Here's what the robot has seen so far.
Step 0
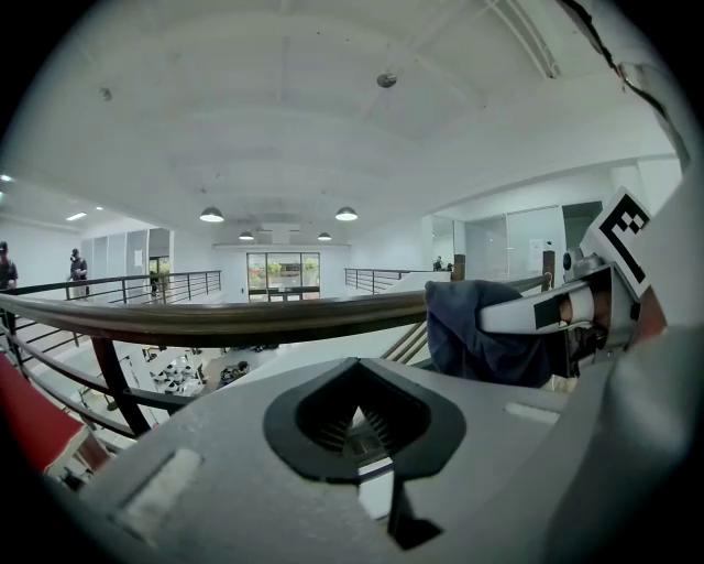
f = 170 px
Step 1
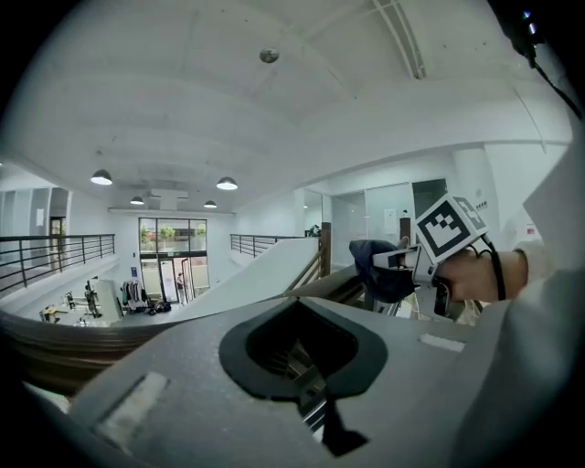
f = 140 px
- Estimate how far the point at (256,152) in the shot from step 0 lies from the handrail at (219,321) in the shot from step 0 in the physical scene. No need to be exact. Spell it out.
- Four hundred centimetres
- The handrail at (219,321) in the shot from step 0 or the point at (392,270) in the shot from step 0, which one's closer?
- The handrail at (219,321) in the shot from step 0
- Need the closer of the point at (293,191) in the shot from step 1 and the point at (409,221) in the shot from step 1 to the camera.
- The point at (409,221) in the shot from step 1
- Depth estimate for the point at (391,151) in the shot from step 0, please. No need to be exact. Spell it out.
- Two hundred ninety-six centimetres
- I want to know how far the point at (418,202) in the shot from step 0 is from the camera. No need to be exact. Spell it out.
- Three hundred thirteen centimetres
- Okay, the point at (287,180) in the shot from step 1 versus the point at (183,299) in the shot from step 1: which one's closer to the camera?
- The point at (287,180) in the shot from step 1
